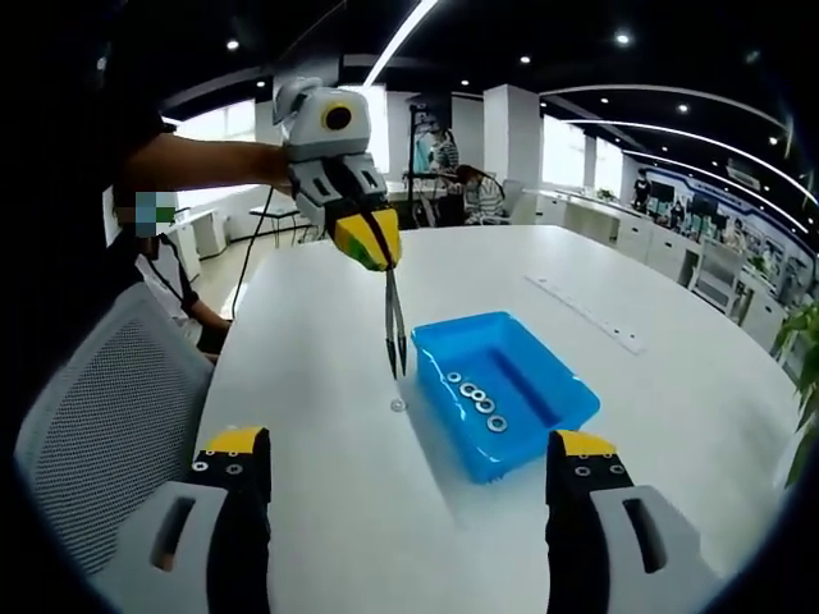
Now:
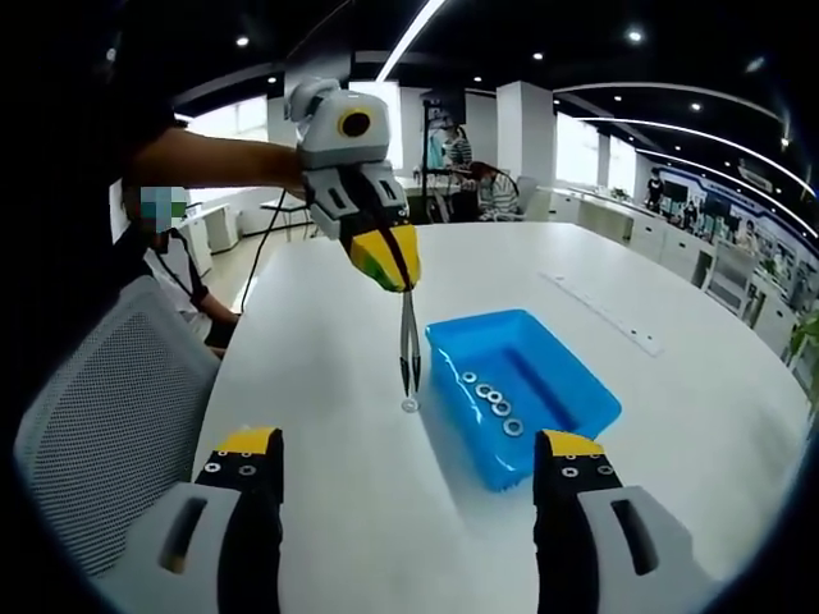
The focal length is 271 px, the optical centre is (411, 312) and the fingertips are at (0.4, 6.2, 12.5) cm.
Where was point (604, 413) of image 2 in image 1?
[583, 409]
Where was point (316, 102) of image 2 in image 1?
[301, 99]
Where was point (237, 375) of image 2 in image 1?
[230, 381]
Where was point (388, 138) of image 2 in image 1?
[369, 132]
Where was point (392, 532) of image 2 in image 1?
[382, 526]
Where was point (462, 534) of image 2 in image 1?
[450, 525]
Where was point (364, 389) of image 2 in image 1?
[352, 391]
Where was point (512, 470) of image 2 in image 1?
[496, 462]
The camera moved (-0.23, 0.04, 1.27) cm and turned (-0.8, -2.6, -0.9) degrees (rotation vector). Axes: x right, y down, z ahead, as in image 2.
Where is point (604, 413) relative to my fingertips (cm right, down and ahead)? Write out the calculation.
Match in image 1: (583, 409)
Lens distortion: too large to triangulate
Depth by eye ≈ 16.9 cm
Right of the camera ≈ 15.9 cm
Down from the camera ≈ 8.3 cm
From the fingertips = (right, down, depth) - fingertips = (15.9, 8.3, 16.9) - (0.4, 6.2, 12.5) = (15.5, 2.1, 4.4) cm
Would the fingertips close on that exact spot? no
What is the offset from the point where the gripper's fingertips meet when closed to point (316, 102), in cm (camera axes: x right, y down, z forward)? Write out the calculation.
Match in image 1: (301, 99)
Lens distortion: too large to triangulate
Depth by eye ≈ 16.0 cm
Right of the camera ≈ -7.6 cm
Down from the camera ≈ -17.0 cm
From the fingertips = (right, down, depth) - fingertips = (-7.6, -17.0, 16.0) - (0.4, 6.2, 12.5) = (-8.0, -23.2, 3.5) cm
Would the fingertips close on that exact spot? no
